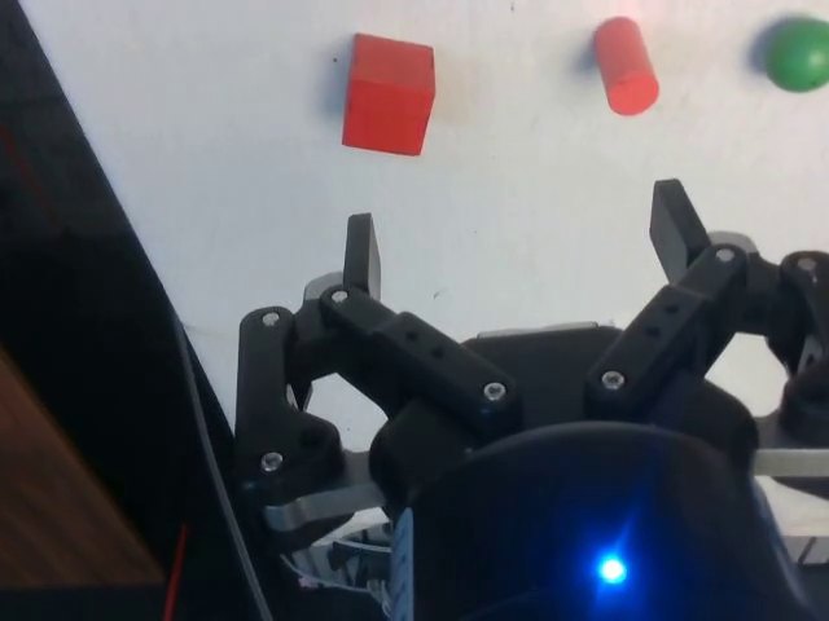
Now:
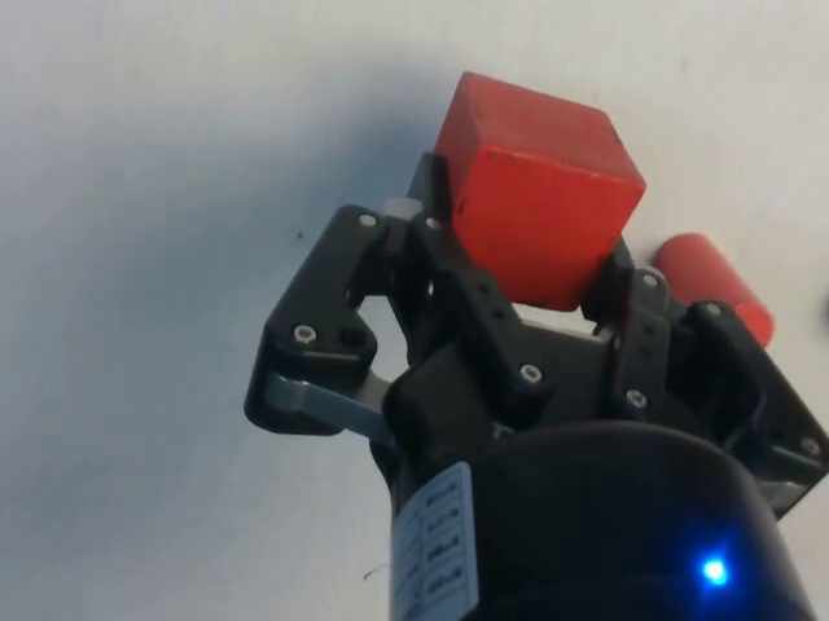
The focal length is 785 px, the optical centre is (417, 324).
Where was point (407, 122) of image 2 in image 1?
out of view
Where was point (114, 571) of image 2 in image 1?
[269, 299]
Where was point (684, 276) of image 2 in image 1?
[605, 54]
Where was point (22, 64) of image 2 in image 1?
out of view
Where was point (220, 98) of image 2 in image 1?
out of view
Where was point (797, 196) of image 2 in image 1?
out of view
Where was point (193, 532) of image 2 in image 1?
[313, 271]
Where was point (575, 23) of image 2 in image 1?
out of view
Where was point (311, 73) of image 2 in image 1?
out of view
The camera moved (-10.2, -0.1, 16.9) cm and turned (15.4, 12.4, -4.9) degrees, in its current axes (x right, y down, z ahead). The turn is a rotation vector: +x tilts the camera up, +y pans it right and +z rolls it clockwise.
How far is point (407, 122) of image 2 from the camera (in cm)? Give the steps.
Match in image 1: out of view, so can't triangulate
Estimated depth ≈ 31.6 cm
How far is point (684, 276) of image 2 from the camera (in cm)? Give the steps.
Match in image 1: (605, 54)
Lens distortion: small
With the camera's turn undone = (605, 54) rotated by (-15.4, -12.4, 4.9) degrees = (438, 288)
Parallax in x = 438 - 684 = -246 px
Pixels from centre = 438 - 417 = 21 px
Depth = (focal length * move right - pixels from centre * move ahead) / parallax = (785 * (-10.2) - 21 * 16.9) / (-246) = (-8007 - 354.9) / (-246) = -8361.9 / (-246) = 34.0 cm
